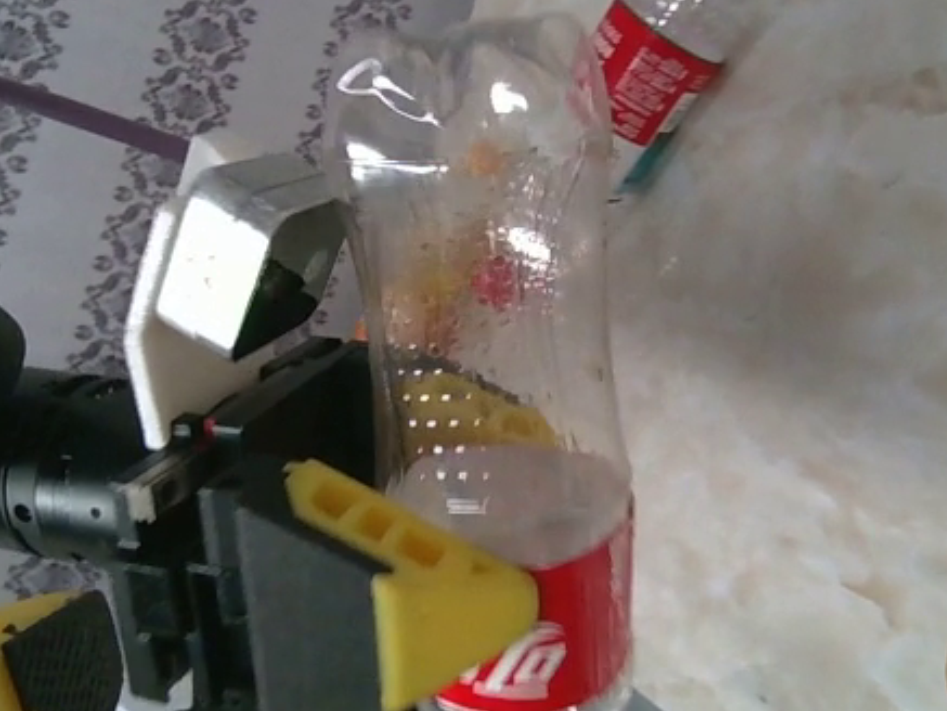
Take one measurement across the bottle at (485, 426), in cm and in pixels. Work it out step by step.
True size ~ 5.9 cm
Edge pixels: (379, 436), (616, 415)
Size in pixels = sqrt((616 - 379)**2 + (436 - 415)**2) = 238 px
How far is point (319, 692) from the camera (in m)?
0.190
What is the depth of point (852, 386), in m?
0.325
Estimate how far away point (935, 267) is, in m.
0.307
